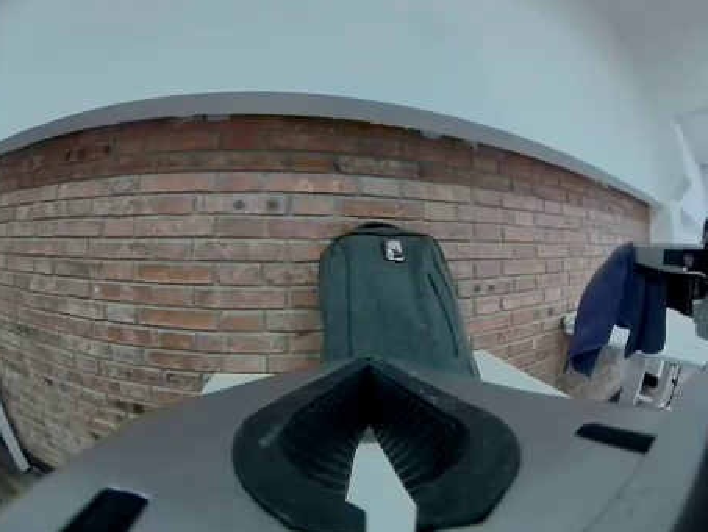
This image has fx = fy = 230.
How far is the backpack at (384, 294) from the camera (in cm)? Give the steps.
Physical size: about 26.7 cm
Opposite edges: (319, 287), (456, 303)
Apparent size = sqrt((456 - 319)^2 + (303 - 287)^2) = 138 px
Distance from the camera = focal length * physical size / apparent size = 230 * 26.7 / 138 = 44.5 cm
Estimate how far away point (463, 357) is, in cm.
37.3
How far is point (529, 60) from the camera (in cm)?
57.8
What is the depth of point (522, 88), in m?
0.568
